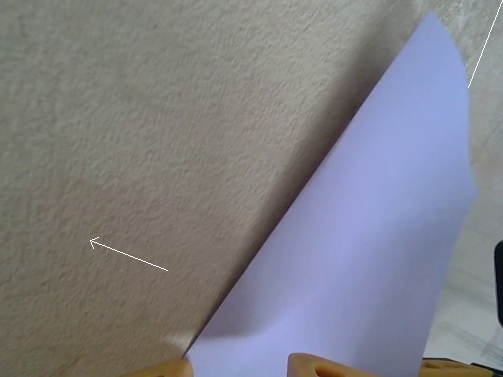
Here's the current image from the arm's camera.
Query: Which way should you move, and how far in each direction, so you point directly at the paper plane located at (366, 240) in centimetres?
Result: 4.2 right / 1.3 up
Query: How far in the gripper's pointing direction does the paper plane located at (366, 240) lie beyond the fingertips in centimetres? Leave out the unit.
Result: 4.1
